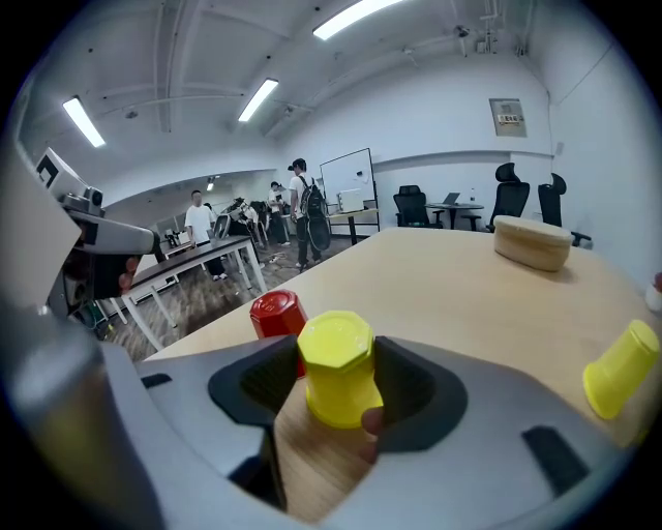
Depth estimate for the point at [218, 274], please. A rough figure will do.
roughly 249 centimeters
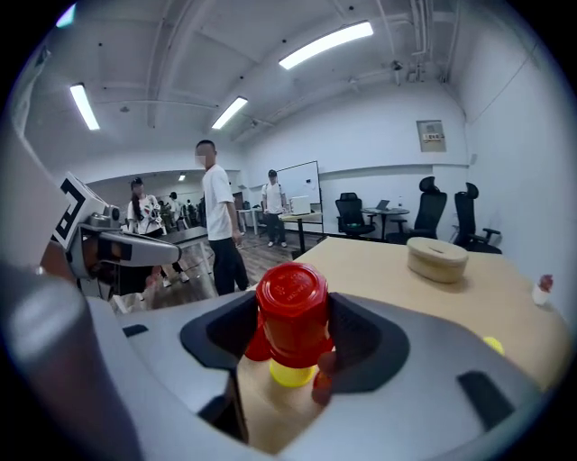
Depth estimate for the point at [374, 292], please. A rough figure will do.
roughly 32 centimeters
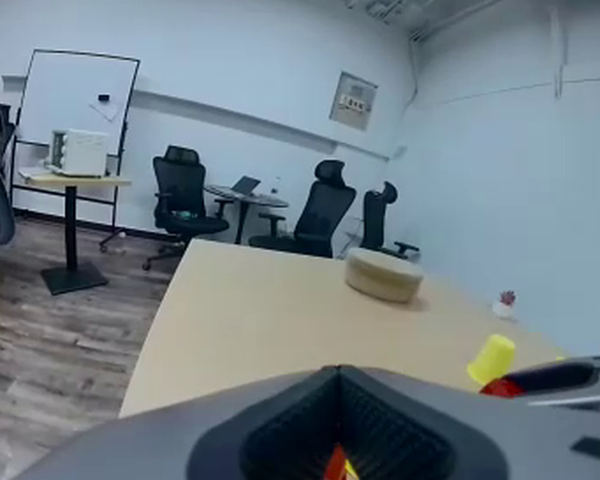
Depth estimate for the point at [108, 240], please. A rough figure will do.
roughly 224 centimeters
